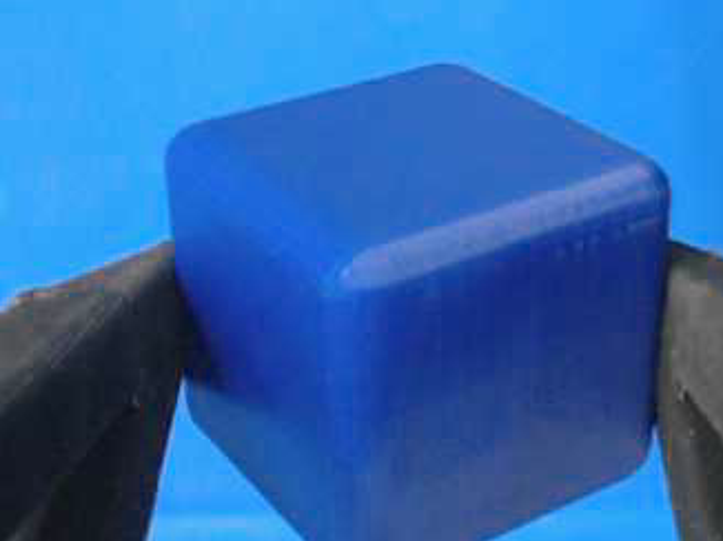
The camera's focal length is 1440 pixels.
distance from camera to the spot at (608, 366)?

It's roughly 14.3 centimetres from the lens.

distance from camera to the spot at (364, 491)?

It's roughly 13.3 centimetres from the lens.

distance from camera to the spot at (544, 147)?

It's roughly 14.1 centimetres from the lens.

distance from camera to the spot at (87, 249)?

It's roughly 37.9 centimetres from the lens.

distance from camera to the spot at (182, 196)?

It's roughly 14.7 centimetres from the lens.

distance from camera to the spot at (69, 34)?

It's roughly 39.5 centimetres from the lens.

